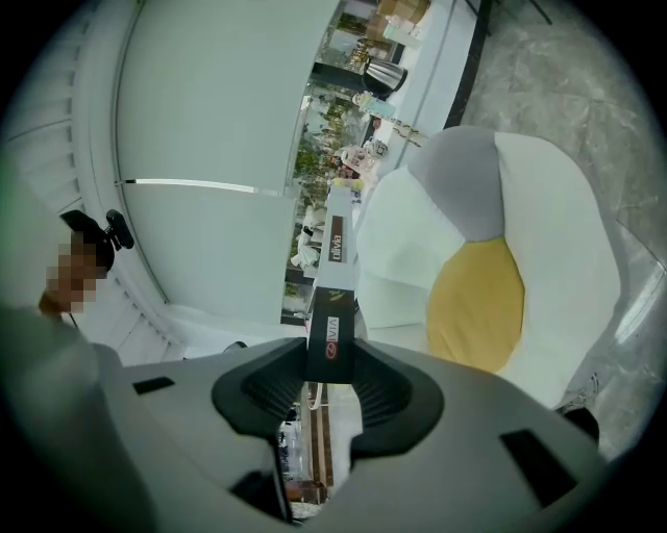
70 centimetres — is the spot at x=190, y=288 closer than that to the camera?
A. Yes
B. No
B.
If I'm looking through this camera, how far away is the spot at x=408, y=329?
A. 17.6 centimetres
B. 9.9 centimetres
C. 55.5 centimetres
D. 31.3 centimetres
C.
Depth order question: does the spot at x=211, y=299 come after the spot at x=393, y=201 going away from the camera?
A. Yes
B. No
A.
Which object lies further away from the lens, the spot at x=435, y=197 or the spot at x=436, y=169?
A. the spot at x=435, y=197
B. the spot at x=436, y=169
A.
